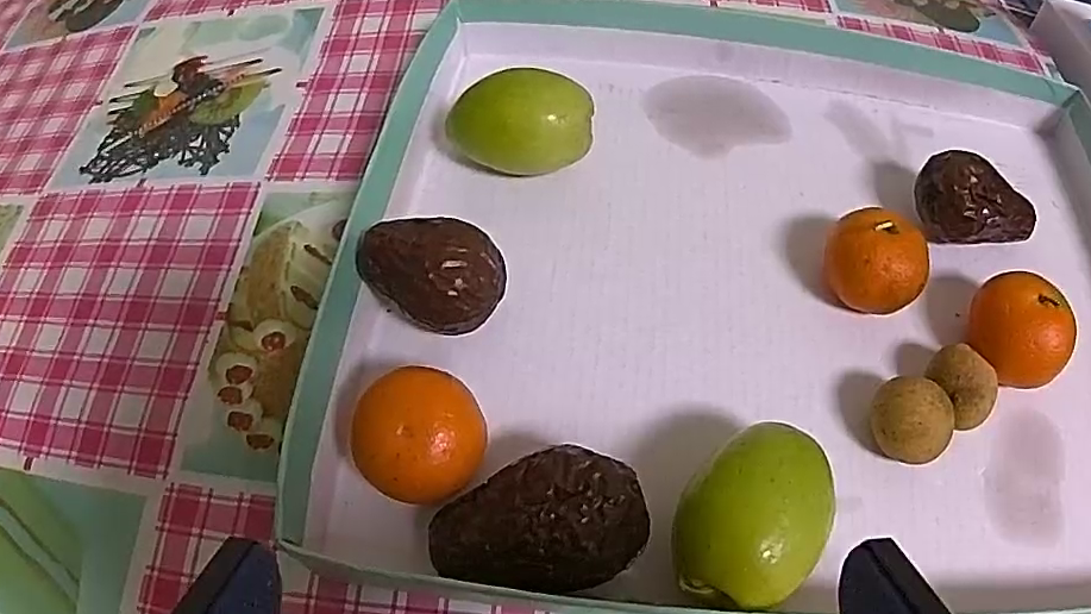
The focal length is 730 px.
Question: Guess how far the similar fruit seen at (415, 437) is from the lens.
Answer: ~7.1in

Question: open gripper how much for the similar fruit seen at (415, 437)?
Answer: ~1.4in

